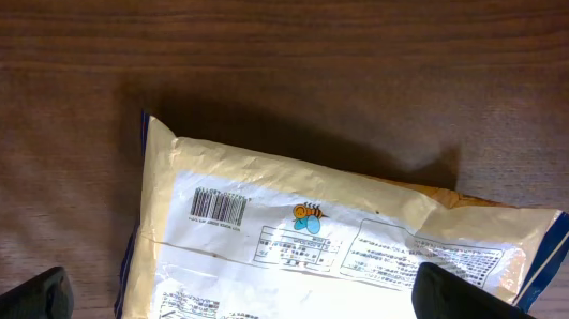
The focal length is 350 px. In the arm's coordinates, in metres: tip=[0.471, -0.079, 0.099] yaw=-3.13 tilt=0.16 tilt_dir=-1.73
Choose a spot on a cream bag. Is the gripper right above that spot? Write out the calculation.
Cream bag: at (352, 198)
Going straight down, the gripper lands at: (239, 188)
Error right in the picture ≈ 0.055 m
Error up in the picture ≈ -0.007 m
Picture right, in the arm's axes = (cos(yaw), sin(yaw)) = (cos(-3.13), sin(-3.13)) = (-1.000, -0.012)
Picture up, in the arm's axes = (-sin(yaw), cos(yaw)) = (0.012, -1.000)
Move = error right * picture right + error up * picture up = 0.055 * (-1.000, -0.012) + (-0.007) * (0.012, -1.000) = (-0.055, 0.006) m
Goal = tip + move = (0.471, -0.079) + (-0.055, 0.006) = (0.416, -0.073) m
Length of the move = sqrt((-0.055)^2 + 0.006^2) = 0.055 m
Lined up (within 0.02 m)? 0.055 >= 0.02, so no
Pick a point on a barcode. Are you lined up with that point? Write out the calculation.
Barcode: at (222, 206)
Going straight down, the gripper lands at: (239, 188)
Error right in the picture ≈ -0.008 m
Error up in the picture ≈ -0.009 m
Picture right, in the arm's axes = (cos(yaw), sin(yaw)) = (cos(-3.13), sin(-3.13)) = (-1.000, -0.012)
Picture up, in the arm's axes = (-sin(yaw), cos(yaw)) = (0.012, -1.000)
Move = error right * picture right + error up * picture up = -0.008 * (-1.000, -0.012) + (-0.009) * (0.012, -1.000) = (0.008, 0.009) m
Goal = tip + move = (0.471, -0.079) + (0.008, 0.009) = (0.479, -0.070) m
Length of the move = sqrt(0.008^2 + 0.009^2) = 0.012 m
Lined up (within 0.02 m)? 0.012 < 0.02, so yes
